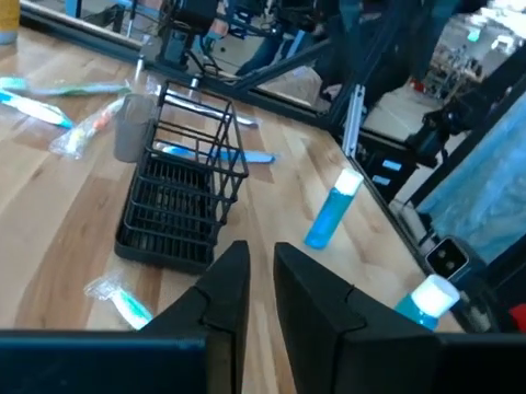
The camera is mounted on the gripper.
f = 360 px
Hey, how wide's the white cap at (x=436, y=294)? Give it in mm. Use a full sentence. Side to side, the width of the white cap at (x=436, y=294) is about 28 millimetres.
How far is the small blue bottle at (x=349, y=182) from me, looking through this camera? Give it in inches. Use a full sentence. From the lens, the small blue bottle at (x=349, y=182) is about 14.0 inches away.
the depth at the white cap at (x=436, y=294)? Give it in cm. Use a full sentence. The depth of the white cap at (x=436, y=294) is 24.1 centimetres.
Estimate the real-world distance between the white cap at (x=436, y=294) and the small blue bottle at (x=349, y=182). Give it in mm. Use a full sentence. Between the white cap at (x=436, y=294) and the small blue bottle at (x=349, y=182), the distance is 143 millimetres.
